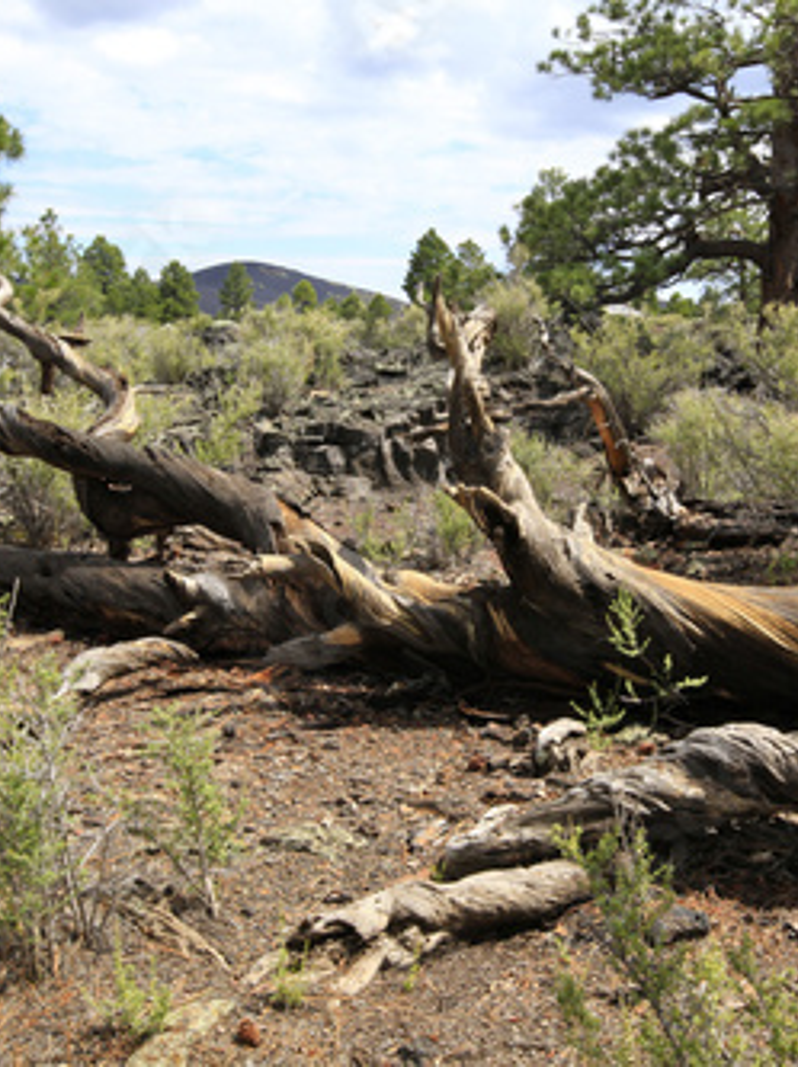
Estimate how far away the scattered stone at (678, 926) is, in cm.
279.1
